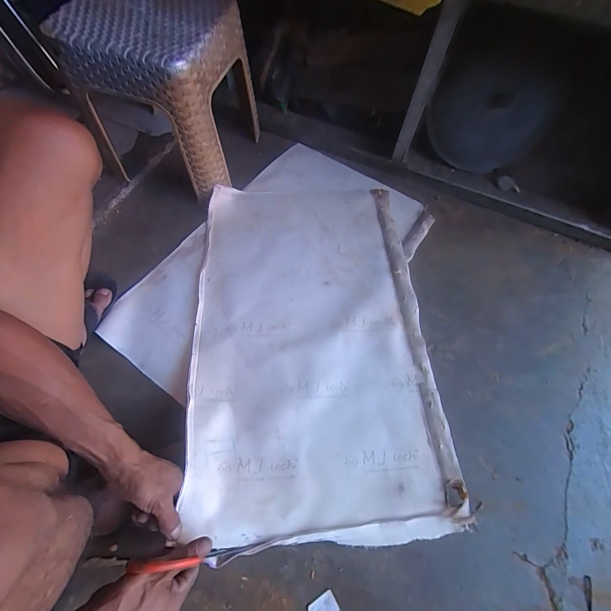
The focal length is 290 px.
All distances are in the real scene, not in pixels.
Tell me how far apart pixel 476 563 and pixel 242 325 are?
22.00 inches

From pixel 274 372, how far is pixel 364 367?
17.7 cm

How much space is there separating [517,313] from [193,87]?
77.8cm

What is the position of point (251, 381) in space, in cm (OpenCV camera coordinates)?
(-10.3, 14.5, 54.7)

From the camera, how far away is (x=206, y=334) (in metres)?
0.576

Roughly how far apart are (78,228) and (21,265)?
0.076 metres

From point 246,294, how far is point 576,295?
74.4cm

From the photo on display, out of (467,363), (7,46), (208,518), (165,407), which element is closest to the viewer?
(208,518)

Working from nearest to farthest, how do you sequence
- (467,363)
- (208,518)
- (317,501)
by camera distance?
(208,518) < (317,501) < (467,363)

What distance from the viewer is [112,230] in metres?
0.677

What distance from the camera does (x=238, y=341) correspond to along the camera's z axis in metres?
0.573

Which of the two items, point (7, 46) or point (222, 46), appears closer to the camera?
point (222, 46)

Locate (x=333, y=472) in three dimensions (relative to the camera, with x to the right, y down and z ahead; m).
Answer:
(0.047, 0.286, 0.488)

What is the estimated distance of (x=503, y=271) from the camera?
0.666 meters

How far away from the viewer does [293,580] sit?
0.432 meters

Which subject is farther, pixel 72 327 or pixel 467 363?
pixel 467 363

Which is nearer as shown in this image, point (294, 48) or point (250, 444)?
point (250, 444)

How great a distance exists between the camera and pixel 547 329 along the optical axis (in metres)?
0.611

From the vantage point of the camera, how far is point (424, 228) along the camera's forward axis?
2.323 feet

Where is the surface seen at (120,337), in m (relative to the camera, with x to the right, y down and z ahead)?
(-0.364, 0.063, 0.563)

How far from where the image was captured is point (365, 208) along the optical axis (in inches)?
28.51

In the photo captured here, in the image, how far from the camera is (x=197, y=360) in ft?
1.795

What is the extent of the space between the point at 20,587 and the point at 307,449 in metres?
0.399
